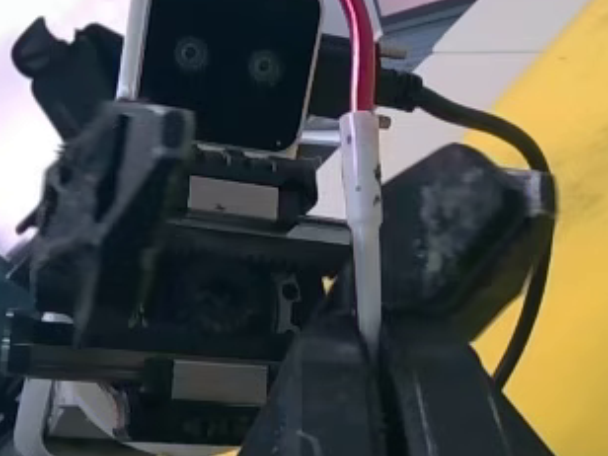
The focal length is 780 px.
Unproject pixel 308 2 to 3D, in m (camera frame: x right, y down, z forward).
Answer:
(0.001, -0.055, 0.191)

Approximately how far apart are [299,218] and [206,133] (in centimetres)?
4.0

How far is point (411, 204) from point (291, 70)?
82 mm

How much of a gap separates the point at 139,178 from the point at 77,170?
0.03m

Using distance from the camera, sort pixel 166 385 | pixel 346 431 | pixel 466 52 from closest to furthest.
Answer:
1. pixel 346 431
2. pixel 166 385
3. pixel 466 52

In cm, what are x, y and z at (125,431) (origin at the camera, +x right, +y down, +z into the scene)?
(-3.6, 4.1, 15.3)

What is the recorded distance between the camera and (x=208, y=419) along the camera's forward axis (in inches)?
6.03

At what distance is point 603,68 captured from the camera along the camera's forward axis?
1.577 feet

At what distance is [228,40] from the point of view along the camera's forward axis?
189 millimetres

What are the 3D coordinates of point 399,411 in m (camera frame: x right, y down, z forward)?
(0.009, 0.018, 0.073)

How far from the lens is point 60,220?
152mm

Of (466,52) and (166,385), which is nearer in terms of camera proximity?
(166,385)

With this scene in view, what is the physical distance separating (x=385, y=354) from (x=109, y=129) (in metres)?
0.07

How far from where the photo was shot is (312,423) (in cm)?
6.8

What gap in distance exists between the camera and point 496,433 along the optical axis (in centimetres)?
6.9

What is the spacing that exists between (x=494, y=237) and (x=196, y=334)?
69 millimetres

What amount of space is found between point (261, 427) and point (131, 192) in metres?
0.07

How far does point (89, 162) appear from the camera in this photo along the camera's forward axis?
5.65 inches

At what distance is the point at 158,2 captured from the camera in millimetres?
184

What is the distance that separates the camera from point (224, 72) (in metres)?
0.19

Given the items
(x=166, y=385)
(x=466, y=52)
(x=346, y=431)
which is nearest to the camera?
(x=346, y=431)
